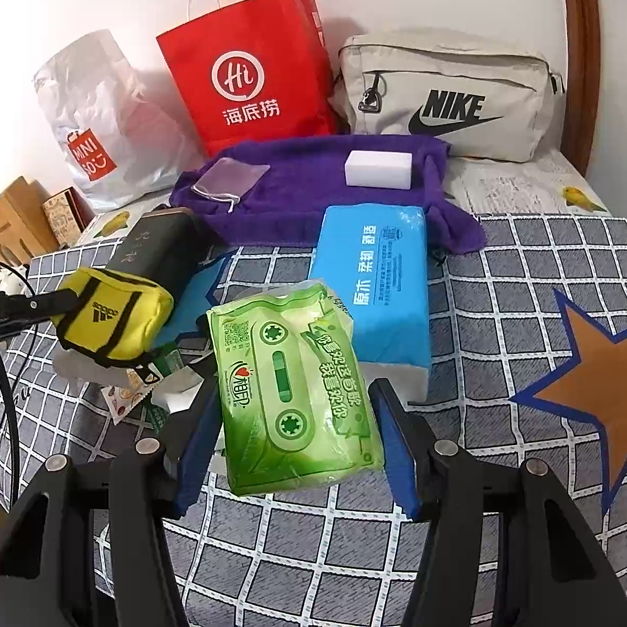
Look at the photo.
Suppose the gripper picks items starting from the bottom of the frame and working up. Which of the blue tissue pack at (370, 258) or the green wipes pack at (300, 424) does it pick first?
the green wipes pack
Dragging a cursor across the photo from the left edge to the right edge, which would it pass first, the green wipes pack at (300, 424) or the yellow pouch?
the yellow pouch
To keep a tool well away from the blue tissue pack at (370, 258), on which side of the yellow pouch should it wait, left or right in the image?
left
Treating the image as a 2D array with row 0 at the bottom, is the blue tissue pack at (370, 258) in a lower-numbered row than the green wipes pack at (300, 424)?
no
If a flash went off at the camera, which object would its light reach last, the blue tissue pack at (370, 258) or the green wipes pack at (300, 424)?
the blue tissue pack
